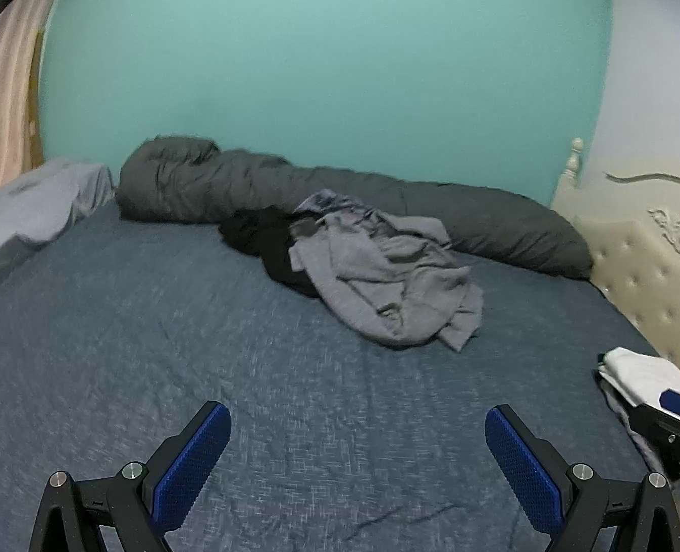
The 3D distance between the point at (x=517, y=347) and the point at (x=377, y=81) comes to 103.3 centimetres.
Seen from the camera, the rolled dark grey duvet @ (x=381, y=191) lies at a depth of 97.0 centimetres.
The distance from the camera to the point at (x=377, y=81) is 102.1 centimetres.
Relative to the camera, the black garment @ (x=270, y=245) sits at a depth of 71.8 centimetres.
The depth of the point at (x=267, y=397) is 41.3 centimetres.
